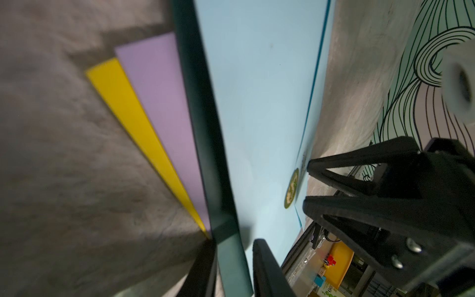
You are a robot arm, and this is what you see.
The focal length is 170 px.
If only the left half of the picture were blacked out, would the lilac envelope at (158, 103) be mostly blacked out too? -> Yes
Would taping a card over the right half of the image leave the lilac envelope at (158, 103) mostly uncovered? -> Yes
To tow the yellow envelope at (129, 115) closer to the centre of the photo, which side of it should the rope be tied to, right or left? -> Right
